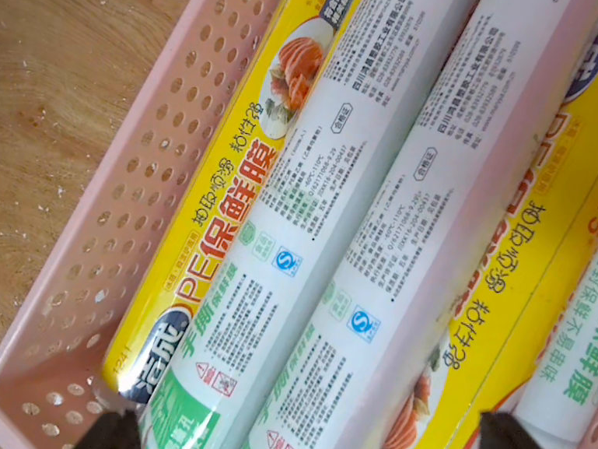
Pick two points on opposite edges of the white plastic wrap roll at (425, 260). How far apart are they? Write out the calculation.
Actual span: about 4.6 cm
Opposite edges: (360, 226), (465, 282)
Span in the image = sqrt((465 - 360)^2 + (282 - 226)^2) = 119 px
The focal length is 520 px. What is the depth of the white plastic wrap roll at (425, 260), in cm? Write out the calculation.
Distance from the camera = focal length * actual span / span in the image = 520 * 4.6 / 119 = 20.1 cm
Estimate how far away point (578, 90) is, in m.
0.215
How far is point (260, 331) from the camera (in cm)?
22.3
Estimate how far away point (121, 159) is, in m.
0.260
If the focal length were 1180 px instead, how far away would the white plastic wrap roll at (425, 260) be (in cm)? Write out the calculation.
Distance from the camera = focal length * actual span / span in the image = 1180 * 4.6 / 119 = 45.6 cm
